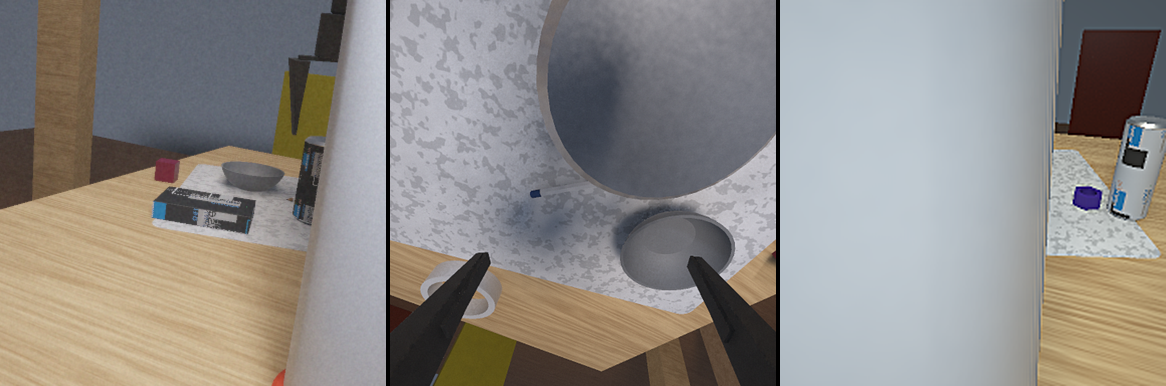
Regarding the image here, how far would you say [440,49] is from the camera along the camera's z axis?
157 millimetres

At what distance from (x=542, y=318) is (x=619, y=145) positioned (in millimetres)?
359

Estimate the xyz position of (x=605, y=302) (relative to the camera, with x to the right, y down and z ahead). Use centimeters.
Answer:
(3.3, 15.4, 31.1)

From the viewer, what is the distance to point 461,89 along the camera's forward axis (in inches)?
6.70

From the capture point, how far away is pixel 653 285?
0.762 feet

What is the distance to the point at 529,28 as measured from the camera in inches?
5.71

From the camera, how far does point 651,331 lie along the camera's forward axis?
0.346 metres

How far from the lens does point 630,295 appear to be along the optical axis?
297 mm

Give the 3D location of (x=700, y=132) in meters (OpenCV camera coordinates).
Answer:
(0.034, -0.018, 0.064)

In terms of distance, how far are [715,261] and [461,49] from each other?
277 mm

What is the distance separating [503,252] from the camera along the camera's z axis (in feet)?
0.884

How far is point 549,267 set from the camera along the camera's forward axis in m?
0.278

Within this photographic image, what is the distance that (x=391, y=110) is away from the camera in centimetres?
18.4

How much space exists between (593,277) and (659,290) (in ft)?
0.286

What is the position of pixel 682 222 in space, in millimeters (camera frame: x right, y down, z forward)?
(99, 29, 216)
